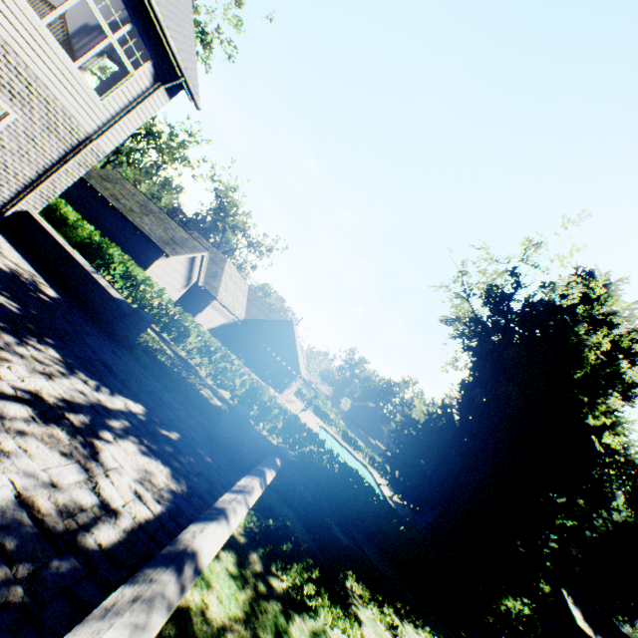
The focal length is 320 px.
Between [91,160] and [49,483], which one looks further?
[91,160]

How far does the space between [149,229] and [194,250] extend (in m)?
3.31

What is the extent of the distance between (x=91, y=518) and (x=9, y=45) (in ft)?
31.7

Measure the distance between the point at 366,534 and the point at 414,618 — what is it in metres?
6.29

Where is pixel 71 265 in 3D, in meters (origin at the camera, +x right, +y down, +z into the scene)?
(-6.73, -1.45, 8.67)

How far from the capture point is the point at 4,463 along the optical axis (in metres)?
3.08

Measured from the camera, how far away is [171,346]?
16953 millimetres

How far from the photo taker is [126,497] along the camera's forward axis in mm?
3902

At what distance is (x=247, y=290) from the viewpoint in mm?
46906

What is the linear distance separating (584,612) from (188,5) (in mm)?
49488

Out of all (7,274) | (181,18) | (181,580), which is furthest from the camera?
(181,18)

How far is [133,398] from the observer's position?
246 inches

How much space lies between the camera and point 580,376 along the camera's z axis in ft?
49.1

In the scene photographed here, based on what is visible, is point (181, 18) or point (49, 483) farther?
point (181, 18)

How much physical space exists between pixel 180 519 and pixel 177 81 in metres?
11.6

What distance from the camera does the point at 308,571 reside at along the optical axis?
5684mm

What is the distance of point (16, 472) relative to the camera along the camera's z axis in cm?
310

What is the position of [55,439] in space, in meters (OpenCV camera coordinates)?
(-3.17, 1.44, 3.83)

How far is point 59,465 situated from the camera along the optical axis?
3.55m

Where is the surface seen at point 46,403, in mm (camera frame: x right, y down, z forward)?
(-3622, 1119, 4238)

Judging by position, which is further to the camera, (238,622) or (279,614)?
(279,614)

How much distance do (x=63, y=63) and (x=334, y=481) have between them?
677 inches

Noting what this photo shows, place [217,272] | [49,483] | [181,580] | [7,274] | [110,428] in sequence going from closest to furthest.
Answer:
[181,580] < [49,483] < [110,428] < [7,274] < [217,272]
